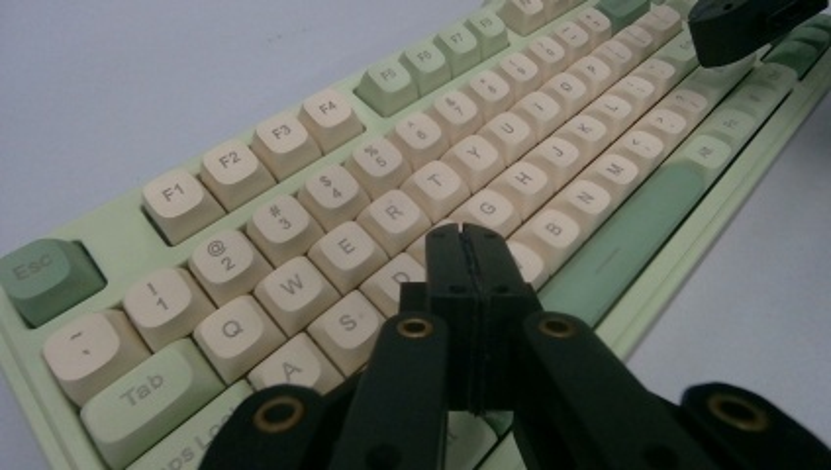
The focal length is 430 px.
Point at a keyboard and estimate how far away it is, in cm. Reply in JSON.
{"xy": [543, 126], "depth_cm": 16.2}
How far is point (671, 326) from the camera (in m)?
0.148
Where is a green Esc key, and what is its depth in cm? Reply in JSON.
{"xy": [49, 277], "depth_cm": 10.9}
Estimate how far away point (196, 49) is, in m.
0.229
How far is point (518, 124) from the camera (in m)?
0.159
